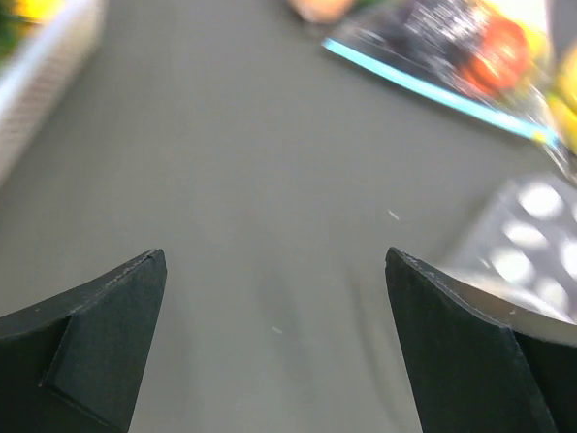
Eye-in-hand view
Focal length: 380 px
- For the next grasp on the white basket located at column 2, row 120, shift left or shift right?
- The white basket located at column 2, row 120? left.
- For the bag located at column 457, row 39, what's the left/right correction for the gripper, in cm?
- Should be 18.8 cm to the right.
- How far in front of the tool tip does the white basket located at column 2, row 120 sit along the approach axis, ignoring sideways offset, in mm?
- 105 mm or so.
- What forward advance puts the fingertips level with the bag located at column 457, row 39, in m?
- 0.305 m more.
